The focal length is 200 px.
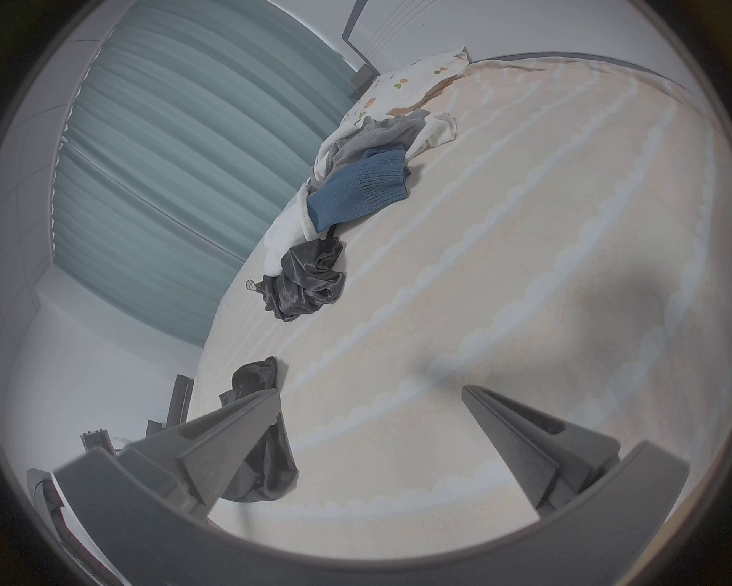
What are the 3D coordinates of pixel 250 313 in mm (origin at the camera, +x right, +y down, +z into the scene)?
(-346, 61, 543)

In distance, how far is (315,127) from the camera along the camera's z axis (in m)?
1.082

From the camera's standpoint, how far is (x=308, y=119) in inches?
40.71

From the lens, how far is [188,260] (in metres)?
1.413

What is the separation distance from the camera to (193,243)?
4.384 feet

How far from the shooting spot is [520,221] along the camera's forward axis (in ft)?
0.426

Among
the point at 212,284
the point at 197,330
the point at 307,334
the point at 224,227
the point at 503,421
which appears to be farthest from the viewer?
the point at 197,330

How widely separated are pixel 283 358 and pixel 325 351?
0.108 metres

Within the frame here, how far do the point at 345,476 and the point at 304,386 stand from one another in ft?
0.390

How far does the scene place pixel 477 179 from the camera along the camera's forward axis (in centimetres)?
18.0

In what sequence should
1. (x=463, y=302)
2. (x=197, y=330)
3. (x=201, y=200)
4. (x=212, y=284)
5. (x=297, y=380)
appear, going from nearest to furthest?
1. (x=463, y=302)
2. (x=297, y=380)
3. (x=201, y=200)
4. (x=212, y=284)
5. (x=197, y=330)

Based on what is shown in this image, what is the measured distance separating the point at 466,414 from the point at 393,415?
5.6 centimetres

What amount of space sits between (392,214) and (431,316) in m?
0.165

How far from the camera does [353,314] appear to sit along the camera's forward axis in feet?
0.730

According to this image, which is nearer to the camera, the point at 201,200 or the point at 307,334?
the point at 307,334

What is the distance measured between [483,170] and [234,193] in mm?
1641

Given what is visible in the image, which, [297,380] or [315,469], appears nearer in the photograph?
[315,469]

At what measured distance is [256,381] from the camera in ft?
0.877

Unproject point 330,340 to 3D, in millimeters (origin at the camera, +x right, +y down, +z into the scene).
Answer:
(-41, 56, 231)

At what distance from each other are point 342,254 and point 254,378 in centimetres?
23.9

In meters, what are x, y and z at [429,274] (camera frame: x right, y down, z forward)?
(0.058, -0.017, 0.175)

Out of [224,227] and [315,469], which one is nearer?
[315,469]

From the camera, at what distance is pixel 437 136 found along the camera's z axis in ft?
0.806
